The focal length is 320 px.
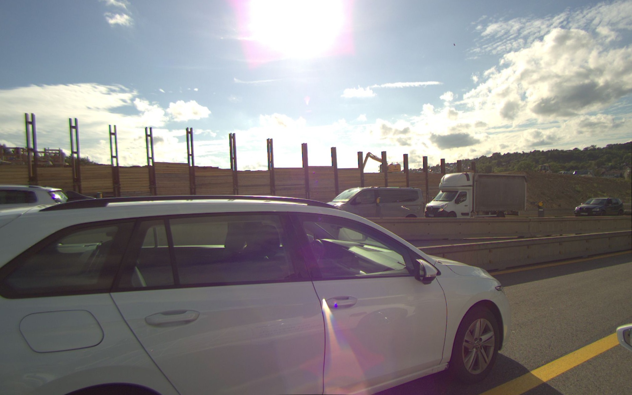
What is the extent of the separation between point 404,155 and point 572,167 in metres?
54.8

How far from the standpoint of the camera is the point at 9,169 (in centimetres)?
1755

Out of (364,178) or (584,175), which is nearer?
(364,178)

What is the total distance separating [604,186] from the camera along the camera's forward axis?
176 ft

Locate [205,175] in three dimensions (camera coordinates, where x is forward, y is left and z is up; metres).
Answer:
(23.09, 8.02, 1.70)

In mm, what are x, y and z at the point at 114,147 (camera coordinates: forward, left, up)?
(20076, 12632, 3132)

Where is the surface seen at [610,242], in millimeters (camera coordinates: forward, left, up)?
(10377, -9362, -1312)

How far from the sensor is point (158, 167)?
2149 cm

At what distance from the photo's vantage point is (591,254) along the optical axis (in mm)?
9124

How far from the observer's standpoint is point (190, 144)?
22.5 metres

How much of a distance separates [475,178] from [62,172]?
1004 inches

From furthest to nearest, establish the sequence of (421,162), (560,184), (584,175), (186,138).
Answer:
(584,175) → (560,184) → (421,162) → (186,138)

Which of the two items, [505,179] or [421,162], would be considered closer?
[505,179]

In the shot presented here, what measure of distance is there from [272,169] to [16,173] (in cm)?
1526

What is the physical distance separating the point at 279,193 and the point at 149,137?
999 centimetres

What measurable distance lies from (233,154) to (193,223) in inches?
915

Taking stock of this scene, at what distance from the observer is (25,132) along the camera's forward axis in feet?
58.8

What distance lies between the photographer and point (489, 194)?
21942mm

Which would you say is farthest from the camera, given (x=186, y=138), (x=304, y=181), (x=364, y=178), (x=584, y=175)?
(x=584, y=175)

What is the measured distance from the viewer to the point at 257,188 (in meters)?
25.2

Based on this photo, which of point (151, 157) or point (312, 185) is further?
point (312, 185)

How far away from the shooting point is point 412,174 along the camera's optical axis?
34.8 meters

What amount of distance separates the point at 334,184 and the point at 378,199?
17.4 meters
